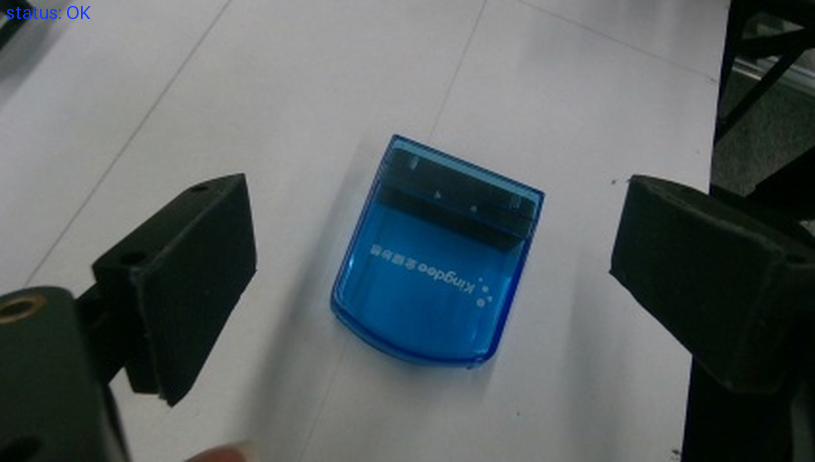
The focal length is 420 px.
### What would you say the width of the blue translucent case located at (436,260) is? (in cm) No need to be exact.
5

